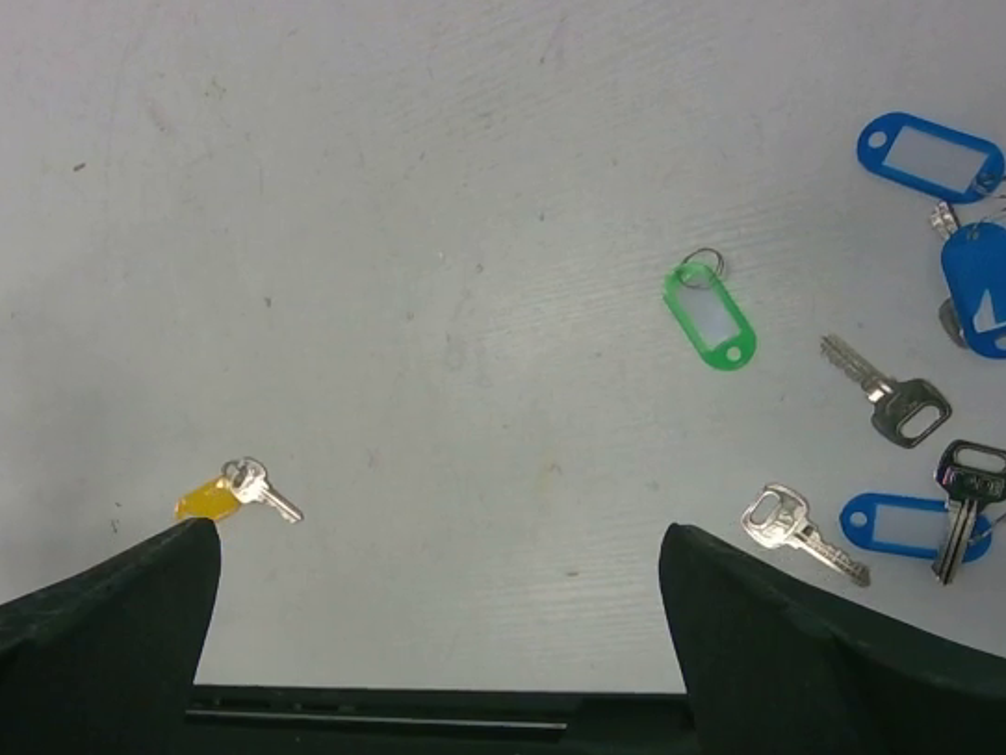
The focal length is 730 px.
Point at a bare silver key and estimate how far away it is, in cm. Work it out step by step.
Pixel: (969, 486)
Endpoints: (949, 582), (983, 446)
Apparent size = √((983 - 949)² + (582 - 446)²) = 140 px
Actual size ≈ 5.2 cm
Depth = focal length × actual size / apparent size = 730 × 5.2 / 140 = 27.1 cm
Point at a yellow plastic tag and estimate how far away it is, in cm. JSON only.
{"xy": [210, 501], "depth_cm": 43.8}
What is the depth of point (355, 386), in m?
0.39
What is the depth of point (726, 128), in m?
0.29
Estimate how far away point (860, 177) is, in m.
0.27
